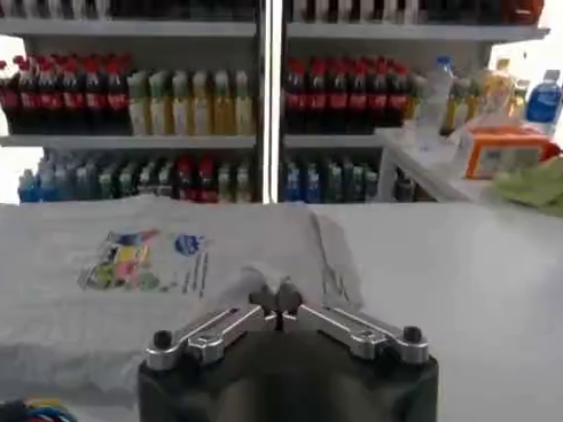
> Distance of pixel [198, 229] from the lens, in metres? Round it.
Roughly 0.5 m.
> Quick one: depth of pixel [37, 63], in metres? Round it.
It's roughly 1.3 m from the lens.
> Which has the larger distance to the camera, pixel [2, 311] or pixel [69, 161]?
Pixel [69, 161] is the more distant one.
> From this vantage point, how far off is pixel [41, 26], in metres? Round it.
Looks like 1.2 m.
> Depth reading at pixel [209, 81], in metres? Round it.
Approximately 1.3 m.
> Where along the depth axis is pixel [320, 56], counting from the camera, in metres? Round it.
1.5 m from the camera.
